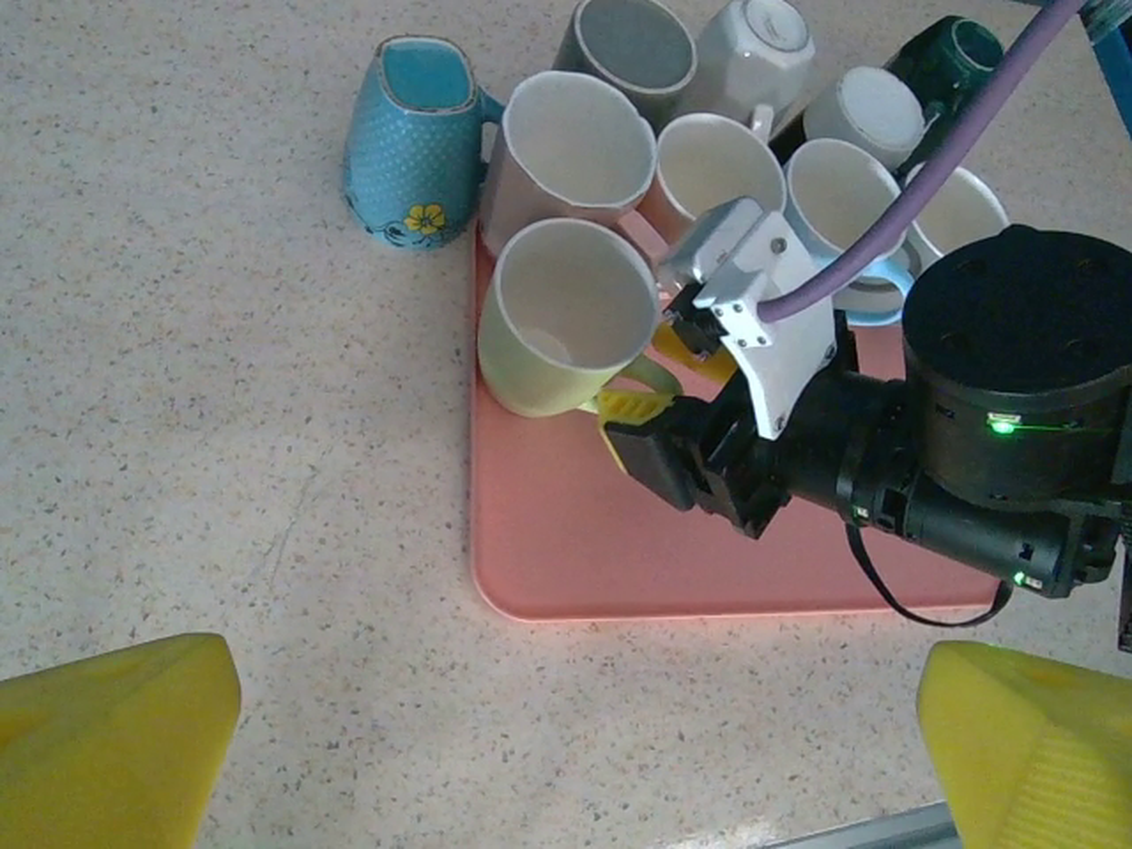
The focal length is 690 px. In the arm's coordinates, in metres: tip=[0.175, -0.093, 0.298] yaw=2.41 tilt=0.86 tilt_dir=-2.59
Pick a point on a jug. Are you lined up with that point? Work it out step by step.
Jug: pixel (411, 144)
Going straight down, the gripper lands at: (400, 668)
Gap right in the image ≈ -0.024 m
Gap up in the image ≈ 0.253 m
Image right, in the arm's axes = (cos(yaw), sin(yaw)) = (cos(2.41), sin(2.41)) = (-0.744, 0.668)
Image up, in the arm's axes = (-sin(yaw), cos(yaw)) = (-0.668, -0.744)
Move = gap right × image right + gap up × image up = -0.024 × (-0.744, 0.668) + 0.253 × (-0.668, -0.744) = (-0.151, -0.204) m
Goal = tip + move = (0.175, -0.093) + (-0.151, -0.204) = (0.024, -0.297) m
Length of the move = √((-0.151)² + (-0.204)²) = 0.254 m
Lined up (within 0.02 m)? 0.254 ≥ 0.02, so no
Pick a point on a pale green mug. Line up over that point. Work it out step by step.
Pale green mug: pixel (563, 319)
Going straight down, the gripper lands at: (400, 668)
Gap right in the image ≈ 0.061 m
Gap up in the image ≈ 0.172 m
Image right, in the arm's axes = (cos(yaw), sin(yaw)) = (cos(2.41), sin(2.41)) = (-0.744, 0.668)
Image up, in the arm's axes = (-sin(yaw), cos(yaw)) = (-0.668, -0.744)
Move = gap right × image right + gap up × image up = 0.061 × (-0.744, 0.668) + 0.172 × (-0.668, -0.744) = (-0.160, -0.087) m
Goal = tip + move = (0.175, -0.093) + (-0.160, -0.087) = (0.015, -0.180) m
Length of the move = √((-0.160)² + (-0.087)²) = 0.182 m
Lined up to begin with (within 0.02 m)? 0.182 ≥ 0.02, so no
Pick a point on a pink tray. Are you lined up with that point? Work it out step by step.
Pink tray: pixel (584, 573)
Going straight down, the gripper lands at: (400, 668)
Gap right in the image ≈ 0.099 m
Gap up in the image ≈ 0.053 m
Image right, in the arm's axes = (cos(yaw), sin(yaw)) = (cos(2.41), sin(2.41)) = (-0.744, 0.668)
Image up, in the arm's axes = (-sin(yaw), cos(yaw)) = (-0.668, -0.744)
Move = gap right × image right + gap up × image up = 0.099 × (-0.744, 0.668) + 0.053 × (-0.668, -0.744) = (-0.109, 0.027) m
Goal = tip + move = (0.175, -0.093) + (-0.109, 0.027) = (0.066, -0.066) m
Length of the move = √((-0.109)² + 0.027²) = 0.112 m
Lined up (within 0.02 m)? 0.112 ≥ 0.02, so no
